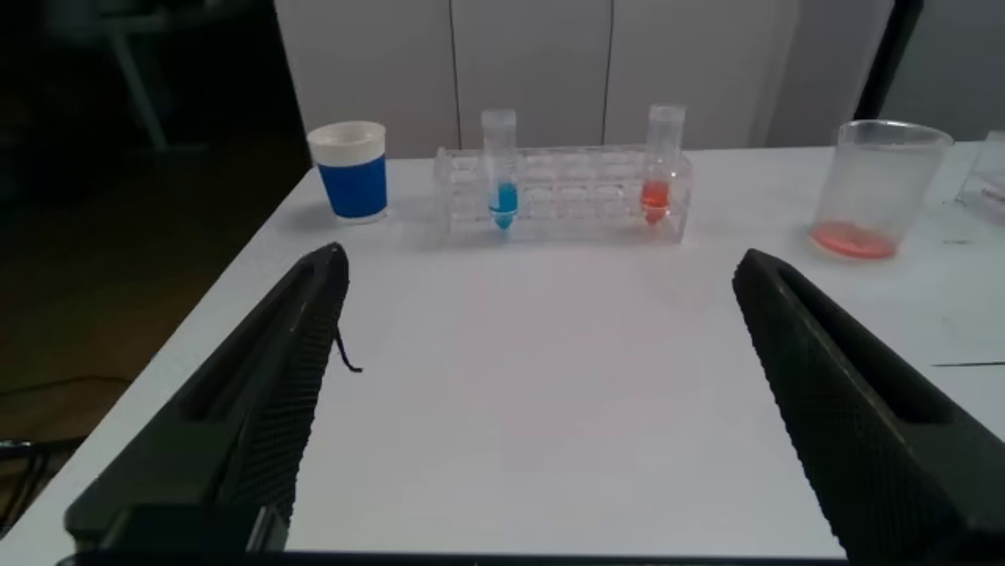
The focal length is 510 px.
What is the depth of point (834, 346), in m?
0.087
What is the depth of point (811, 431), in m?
0.089
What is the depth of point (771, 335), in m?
0.103
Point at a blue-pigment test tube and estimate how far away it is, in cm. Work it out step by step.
Position in the image: (500, 117)
Edge pixels: (499, 109), (501, 228)
Apparent span = √((501 - 499)² + (228 - 109)²) = 119 px
Actual span ≈ 11.0 cm
Distance from the camera = focal length · actual span / apparent span = 510 · 11.0 / 119 = 47.1 cm
